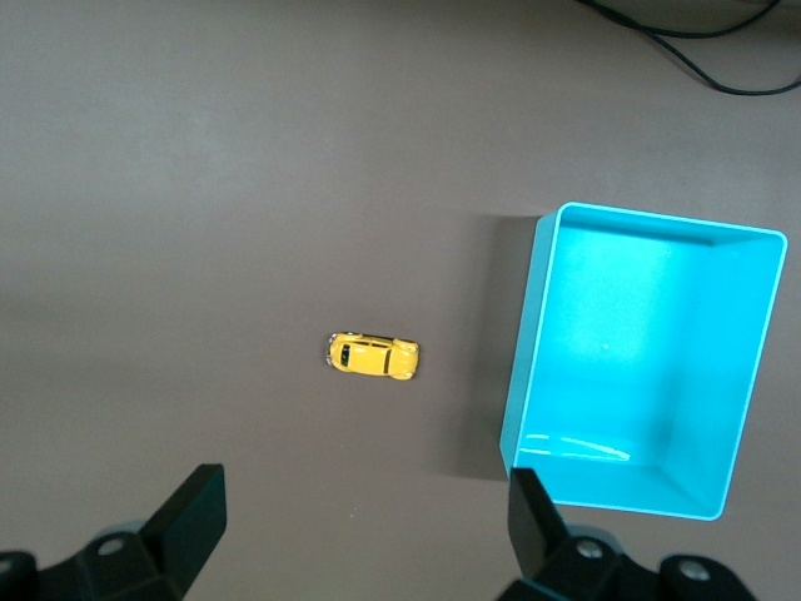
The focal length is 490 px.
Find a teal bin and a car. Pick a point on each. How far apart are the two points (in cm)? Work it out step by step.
Teal bin: pixel (643, 322), depth ≈ 60.4 cm
Car: pixel (357, 353), depth ≈ 56.6 cm
Offset in the image plane ≈ 35.7 cm
Depth offset = 60.4 - 56.6 = 3.8 cm
Distance = √(offset in the image plane² + depth offset²) = √(35.7² + 3.8²) = 35.9 cm
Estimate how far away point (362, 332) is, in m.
0.599
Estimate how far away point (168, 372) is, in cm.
59.9
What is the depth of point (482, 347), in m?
0.604
